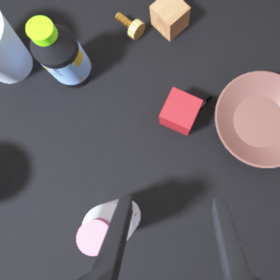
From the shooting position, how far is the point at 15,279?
15.03 inches

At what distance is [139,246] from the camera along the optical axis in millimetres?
370

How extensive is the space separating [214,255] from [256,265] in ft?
0.202

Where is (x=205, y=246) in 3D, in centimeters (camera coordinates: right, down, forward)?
(9.4, 15.2, 35.9)

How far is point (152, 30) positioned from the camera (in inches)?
16.60

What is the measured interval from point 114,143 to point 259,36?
291mm

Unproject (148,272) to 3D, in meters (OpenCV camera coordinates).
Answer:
(0.012, 0.185, 0.363)

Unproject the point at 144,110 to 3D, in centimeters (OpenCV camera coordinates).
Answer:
(0.8, -4.6, 40.1)

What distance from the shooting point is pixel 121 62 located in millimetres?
418

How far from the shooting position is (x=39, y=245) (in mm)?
386

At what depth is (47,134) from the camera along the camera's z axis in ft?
1.348

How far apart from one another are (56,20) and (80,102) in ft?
0.470

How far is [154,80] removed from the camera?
1.337 ft

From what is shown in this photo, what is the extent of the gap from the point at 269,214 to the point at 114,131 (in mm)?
262

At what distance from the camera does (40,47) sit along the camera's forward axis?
0.326 meters

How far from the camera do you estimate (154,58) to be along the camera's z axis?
413mm
